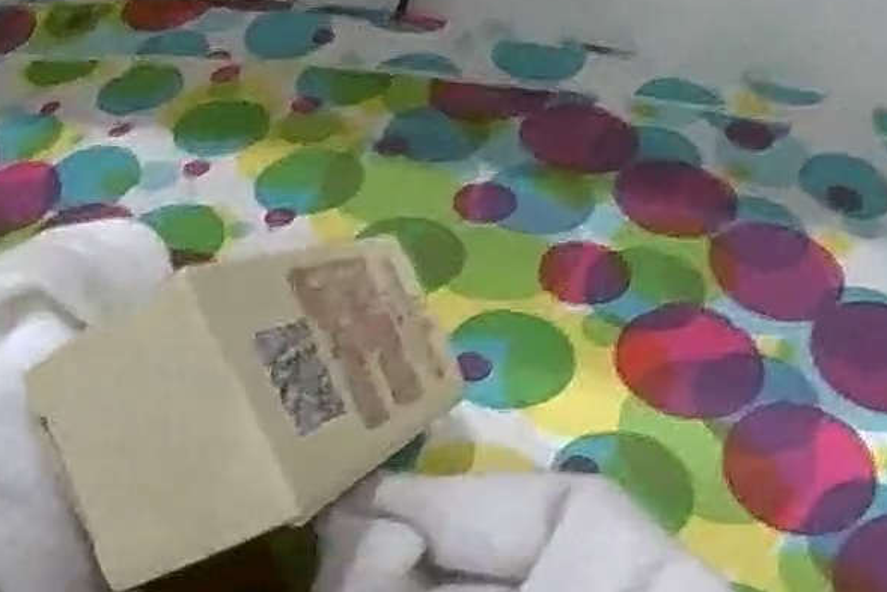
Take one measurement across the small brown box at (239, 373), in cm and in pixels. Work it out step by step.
Actual size: about 2.8 cm
Edges: (194, 267), (301, 520)
Apparent size = sqrt((301 - 194)^2 + (520 - 267)^2) = 275 px
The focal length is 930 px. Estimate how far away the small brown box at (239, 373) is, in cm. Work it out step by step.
Distance from the camera = focal length * actual size / apparent size = 930 * 2.8 / 275 = 9.5 cm
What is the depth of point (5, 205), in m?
0.195
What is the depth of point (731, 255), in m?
0.193
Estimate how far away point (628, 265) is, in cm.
18.9
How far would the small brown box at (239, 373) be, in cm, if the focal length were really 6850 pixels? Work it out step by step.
Distance from the camera = focal length * actual size / apparent size = 6850 * 2.8 / 275 = 69.7 cm
